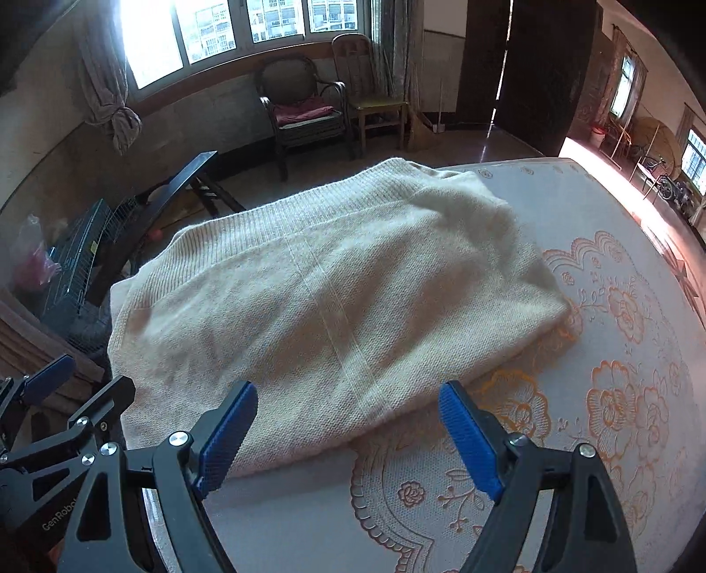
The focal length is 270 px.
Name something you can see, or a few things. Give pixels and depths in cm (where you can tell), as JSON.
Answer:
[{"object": "floral-patterned tabletop", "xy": [618, 353]}, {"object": "cream knitted sweater", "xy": [327, 291], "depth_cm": 21.5}]

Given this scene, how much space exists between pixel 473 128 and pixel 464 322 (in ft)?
10.03

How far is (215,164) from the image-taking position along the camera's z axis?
1769 mm

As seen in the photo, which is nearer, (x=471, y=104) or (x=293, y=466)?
(x=293, y=466)

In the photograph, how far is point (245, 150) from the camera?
1786mm

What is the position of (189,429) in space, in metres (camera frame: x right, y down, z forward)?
(-0.124, 0.095, 0.172)

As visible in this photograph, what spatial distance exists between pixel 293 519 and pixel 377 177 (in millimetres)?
340

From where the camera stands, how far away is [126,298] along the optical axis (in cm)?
22.6

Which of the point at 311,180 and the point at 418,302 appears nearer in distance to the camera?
the point at 418,302

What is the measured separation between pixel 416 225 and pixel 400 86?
217.9 centimetres

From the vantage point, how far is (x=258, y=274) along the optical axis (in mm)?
227

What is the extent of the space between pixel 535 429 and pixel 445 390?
15.2 cm

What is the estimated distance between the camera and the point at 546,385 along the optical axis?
0.633ft

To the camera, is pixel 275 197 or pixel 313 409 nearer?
pixel 313 409

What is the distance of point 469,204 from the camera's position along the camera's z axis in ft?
0.80

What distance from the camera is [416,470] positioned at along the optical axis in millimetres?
172

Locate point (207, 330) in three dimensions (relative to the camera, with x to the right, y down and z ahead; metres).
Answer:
(-0.116, 0.018, 0.205)

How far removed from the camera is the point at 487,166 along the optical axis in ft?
1.21
